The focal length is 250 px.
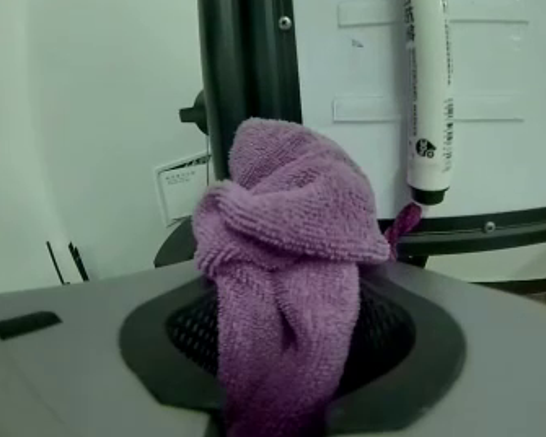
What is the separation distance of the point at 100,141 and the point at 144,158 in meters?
0.171

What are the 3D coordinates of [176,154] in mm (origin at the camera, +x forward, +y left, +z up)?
(914, 378, 232)

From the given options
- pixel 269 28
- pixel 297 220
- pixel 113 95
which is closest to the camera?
pixel 297 220

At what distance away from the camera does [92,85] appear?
1.841 ft

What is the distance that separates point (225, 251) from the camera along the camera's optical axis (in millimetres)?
75

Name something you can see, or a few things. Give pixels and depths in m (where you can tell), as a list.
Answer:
- black-and-white marker [419,17]
- purple cloth [282,229]: 0.071 m

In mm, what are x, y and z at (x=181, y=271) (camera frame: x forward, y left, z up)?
(90, 32, -20)

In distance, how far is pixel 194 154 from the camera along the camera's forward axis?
100.1 cm

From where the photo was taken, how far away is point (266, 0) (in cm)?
9.0

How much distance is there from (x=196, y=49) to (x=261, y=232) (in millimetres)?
1082

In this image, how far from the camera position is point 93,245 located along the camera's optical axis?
27.86 inches

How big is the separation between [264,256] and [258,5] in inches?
4.54

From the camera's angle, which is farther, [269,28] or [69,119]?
[69,119]

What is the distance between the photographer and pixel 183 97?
865 mm

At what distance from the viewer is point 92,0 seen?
1.452ft

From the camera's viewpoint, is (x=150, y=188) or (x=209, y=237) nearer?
(x=209, y=237)

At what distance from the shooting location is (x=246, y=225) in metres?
0.071

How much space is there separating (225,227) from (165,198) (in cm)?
89.3
